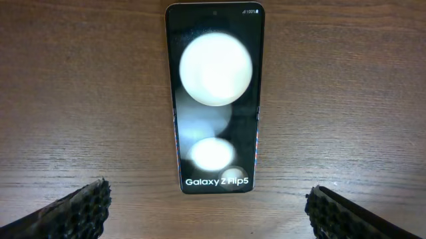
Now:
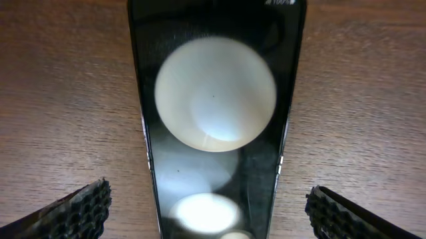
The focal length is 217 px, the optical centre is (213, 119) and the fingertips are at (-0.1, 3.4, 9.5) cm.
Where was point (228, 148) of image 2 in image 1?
[224, 103]
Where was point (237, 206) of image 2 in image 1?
[232, 146]
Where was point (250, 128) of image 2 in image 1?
[238, 89]
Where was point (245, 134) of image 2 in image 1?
[235, 93]
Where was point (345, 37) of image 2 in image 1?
[289, 31]
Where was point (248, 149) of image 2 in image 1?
[237, 103]
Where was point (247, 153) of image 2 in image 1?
[237, 106]
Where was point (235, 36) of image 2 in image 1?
[228, 32]
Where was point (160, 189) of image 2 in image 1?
[180, 136]
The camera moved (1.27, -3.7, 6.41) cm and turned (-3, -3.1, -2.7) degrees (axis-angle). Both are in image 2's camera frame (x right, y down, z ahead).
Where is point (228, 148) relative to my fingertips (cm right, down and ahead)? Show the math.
Same point in image 1: (224, 103)
Lens distortion: small
With the camera's turn undone = (224, 103) rotated by (3, 3.1, 2.7) degrees = (237, 92)
Disparity in y = 92 - 148 = -56 px
Pixels from centre = 92 - 119 = -27 px
Depth = (focal length × move down - pixels from centre × move ahead) / disparity = (217 × (-3.7) - (-27) × 6.41) / (-56) = (-802.9 - (-173.07)) / (-56) = -629.83 / (-56) = 11.2 cm
Right of the camera = (x - centre x) × depth / focal length = (228 - 213) × 11.2 / 217 = 0.8 cm
Down from the camera = (y - centre y) × depth / focal length = (148 - 119) × 11.2 / 217 = 1.5 cm
From the fingertips = (right, down, depth) - fingertips = (0.8, 1.5, 11.2) - (-0.1, 3.4, 9.5) = (0.9, -1.9, 1.7) cm
Between the fingers? no
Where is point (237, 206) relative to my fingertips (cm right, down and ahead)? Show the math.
Same point in image 1: (232, 146)
Lens distortion: small
With the camera's turn undone = (232, 146) rotated by (3, 3.1, 2.7) degrees = (243, 136)
Disparity in y = 136 - 206 = -70 px
Pixels from centre = 136 - 119 = 17 px
Depth = (focal length × move down - pixels from centre × move ahead) / disparity = (217 × (-3.7) - 17 × 6.41) / (-70) = (-802.9 - 108.97) / (-70) = -911.87 / (-70) = 13.0 cm
Right of the camera = (x - centre x) × depth / focal length = (237 - 213) × 13.0 / 217 = 1.4 cm
Down from the camera = (y - centre y) × depth / focal length = (206 - 119) × 13.0 / 217 = 5.2 cm
From the fingertips = (right, down, depth) - fingertips = (1.4, 5.2, 13.0) - (-0.1, 3.4, 9.5) = (1.5, 1.8, 3.5) cm
Between the fingers? no
